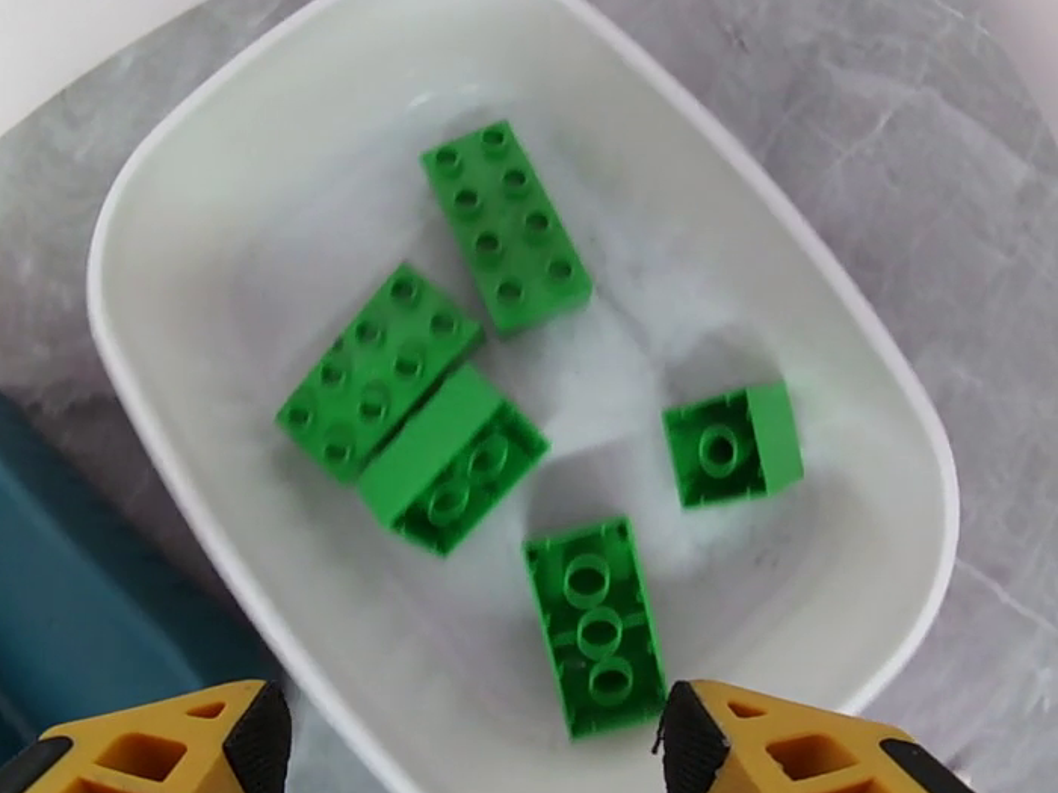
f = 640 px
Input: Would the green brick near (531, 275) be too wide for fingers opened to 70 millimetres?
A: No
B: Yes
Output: A
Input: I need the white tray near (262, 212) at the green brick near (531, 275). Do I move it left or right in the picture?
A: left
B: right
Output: B
